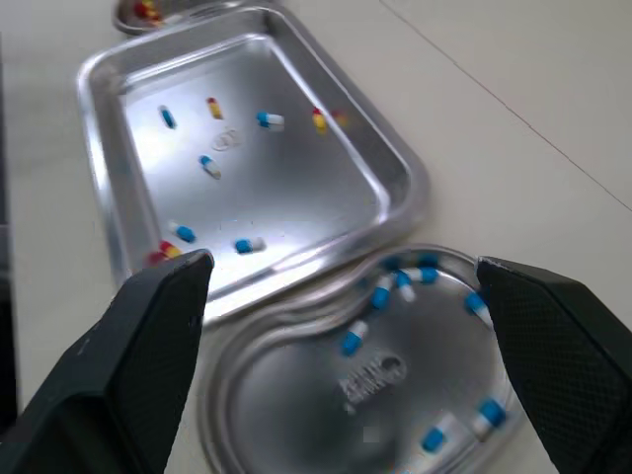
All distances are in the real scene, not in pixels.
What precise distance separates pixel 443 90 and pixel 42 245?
34.3 centimetres

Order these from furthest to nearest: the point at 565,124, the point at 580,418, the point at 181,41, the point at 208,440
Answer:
1. the point at 181,41
2. the point at 565,124
3. the point at 208,440
4. the point at 580,418

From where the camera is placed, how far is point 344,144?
0.312 m

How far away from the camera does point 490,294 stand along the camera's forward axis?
96 millimetres

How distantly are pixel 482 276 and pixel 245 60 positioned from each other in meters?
0.354

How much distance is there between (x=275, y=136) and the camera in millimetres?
322

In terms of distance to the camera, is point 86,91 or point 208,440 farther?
point 86,91

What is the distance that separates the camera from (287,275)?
0.746ft

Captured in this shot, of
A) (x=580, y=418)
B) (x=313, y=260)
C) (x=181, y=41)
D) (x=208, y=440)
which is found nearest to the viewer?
(x=580, y=418)

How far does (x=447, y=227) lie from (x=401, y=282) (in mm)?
58

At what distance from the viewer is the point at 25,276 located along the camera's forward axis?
268 mm

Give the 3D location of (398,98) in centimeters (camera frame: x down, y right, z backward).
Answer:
(-12.0, 7.1, -33.0)

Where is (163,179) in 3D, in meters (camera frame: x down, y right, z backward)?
(-0.046, -0.121, -0.305)

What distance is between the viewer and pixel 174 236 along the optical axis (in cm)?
27.5

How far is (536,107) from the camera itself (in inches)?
12.48

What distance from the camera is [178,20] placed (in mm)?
428

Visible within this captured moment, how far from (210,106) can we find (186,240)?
0.464 feet

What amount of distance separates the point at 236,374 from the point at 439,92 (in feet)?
0.915

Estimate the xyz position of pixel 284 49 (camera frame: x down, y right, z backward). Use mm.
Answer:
(-186, -31, -380)

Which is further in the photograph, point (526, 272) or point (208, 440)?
point (208, 440)

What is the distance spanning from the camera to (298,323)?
0.736 feet

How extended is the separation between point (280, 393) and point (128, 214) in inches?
6.42
